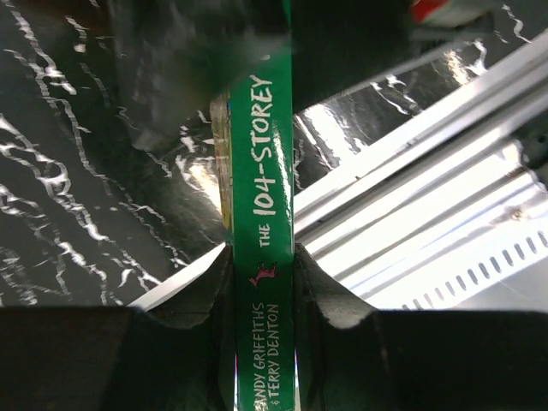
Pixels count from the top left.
the camera and pixel [413, 279] more than 20 centimeters apart? Answer in JSON.
Answer:
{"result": true}
Range to pixel [6, 155]? Answer in centimetres. A rough figure will do. Answer in JSON.
Answer:
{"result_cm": 29}
Along the viewing direction, how far away is pixel [446, 196]? Answer in centimetres. A rough figure will do. Answer in JSON.
Answer:
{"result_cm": 29}
Pixel [46, 211]: how much farther than pixel [172, 332]? Answer in centimetres. A rough figure will do. Answer in JSON.
Answer:
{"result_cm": 26}
How far off is pixel [526, 45] from whoever took this picture? Answer in centimetres. A rough figure will do. Answer in JSON.
Answer:
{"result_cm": 25}
Pixel [526, 45] to pixel [446, 196], how far? Answer in centimetres. A rough figure will do. Answer in JSON.
Answer:
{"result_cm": 13}
Please estimate how far pixel [172, 332] lies from pixel [125, 188]. Answer in centimetres. A rough figure will do. Answer in JSON.
Answer:
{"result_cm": 28}
